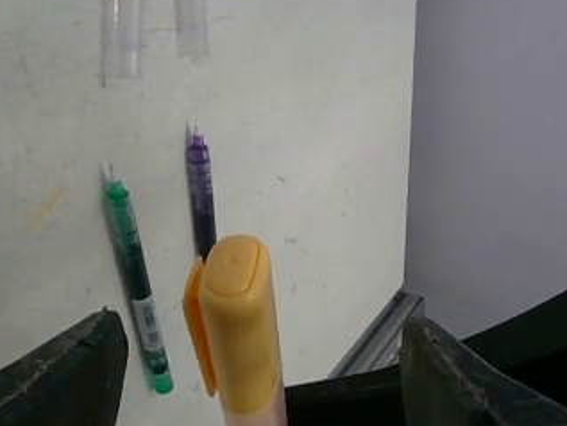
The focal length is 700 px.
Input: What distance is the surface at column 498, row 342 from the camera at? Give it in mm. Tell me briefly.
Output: 209 mm or so.
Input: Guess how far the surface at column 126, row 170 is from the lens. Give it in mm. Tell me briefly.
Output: Maybe 304 mm.
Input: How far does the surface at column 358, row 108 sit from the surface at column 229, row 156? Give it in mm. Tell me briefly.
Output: I get 178 mm.
